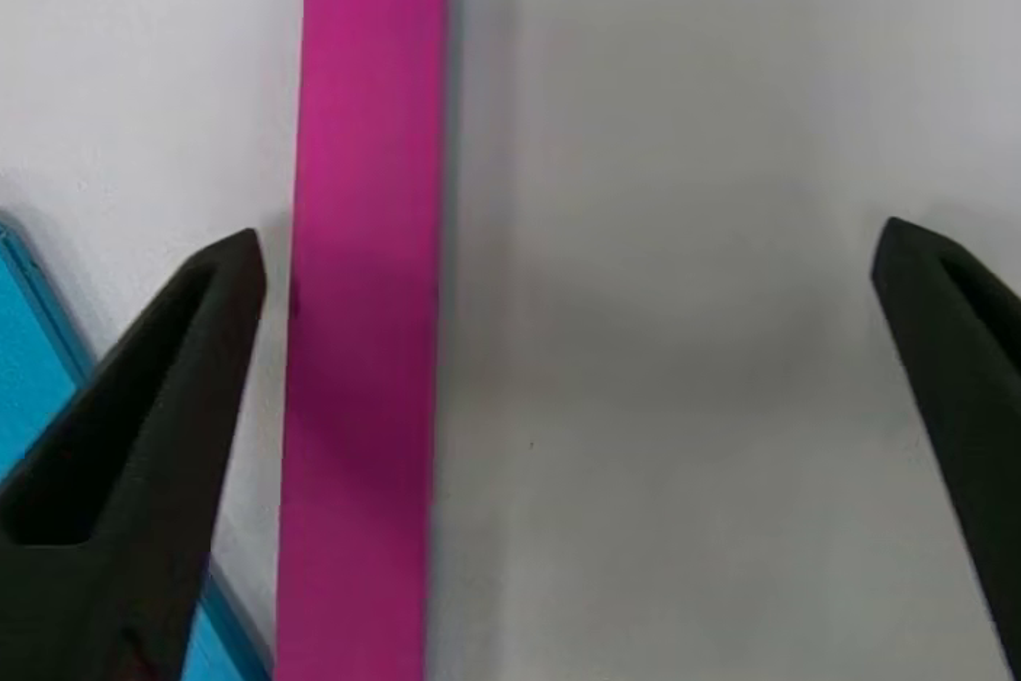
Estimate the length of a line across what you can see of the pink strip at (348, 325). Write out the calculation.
Real span ≈ 2.0 cm
Opposite edges: (290, 323), (436, 329)
Span in the image = √((436 - 290)² + (329 - 323)²) = 146 px
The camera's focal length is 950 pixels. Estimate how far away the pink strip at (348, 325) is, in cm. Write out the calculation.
Depth = focal length × real span / span in the image = 950 × 2.0 / 146 = 13.0 cm
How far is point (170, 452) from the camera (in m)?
0.089
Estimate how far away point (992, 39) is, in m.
0.138
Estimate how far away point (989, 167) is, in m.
0.136
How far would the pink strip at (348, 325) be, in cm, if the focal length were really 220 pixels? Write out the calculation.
Depth = focal length × real span / span in the image = 220 × 2.0 / 146 = 3.0 cm
